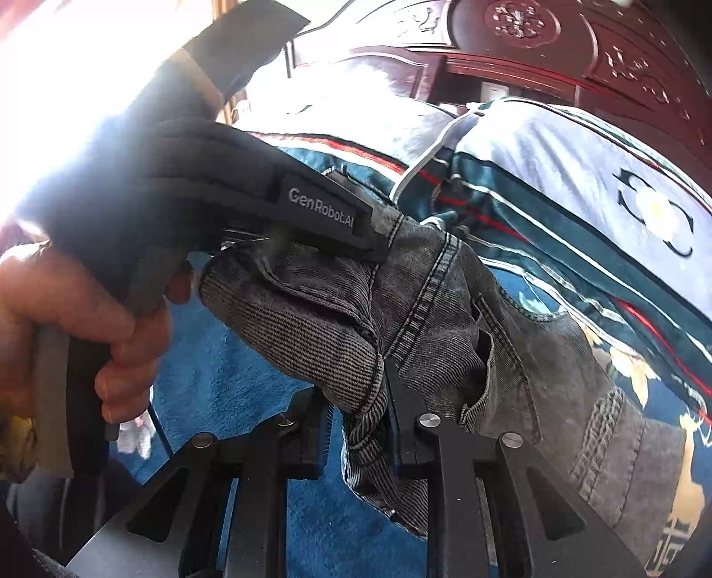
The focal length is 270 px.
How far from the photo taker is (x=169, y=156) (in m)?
0.04

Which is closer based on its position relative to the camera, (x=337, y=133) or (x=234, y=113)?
(x=337, y=133)

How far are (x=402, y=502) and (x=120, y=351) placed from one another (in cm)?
11.7

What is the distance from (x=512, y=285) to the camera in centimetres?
28.0

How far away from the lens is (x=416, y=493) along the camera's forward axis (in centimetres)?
8.8

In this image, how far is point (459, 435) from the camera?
68mm

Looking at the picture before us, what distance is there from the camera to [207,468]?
0.05m

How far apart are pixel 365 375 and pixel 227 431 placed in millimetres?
156

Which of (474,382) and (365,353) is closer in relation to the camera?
(365,353)

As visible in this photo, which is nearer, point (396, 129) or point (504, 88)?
point (396, 129)

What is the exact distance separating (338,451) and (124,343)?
154mm

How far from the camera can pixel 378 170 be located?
350 mm

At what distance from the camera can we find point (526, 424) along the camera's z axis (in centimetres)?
15.6

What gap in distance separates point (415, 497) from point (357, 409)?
49mm

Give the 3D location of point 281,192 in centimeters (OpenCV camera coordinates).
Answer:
(-1.7, -2.5, 6.1)

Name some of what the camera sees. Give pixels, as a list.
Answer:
- dark red carved headboard [556, 54]

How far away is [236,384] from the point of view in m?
0.20

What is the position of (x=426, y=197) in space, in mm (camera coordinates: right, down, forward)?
(96, -129, 333)
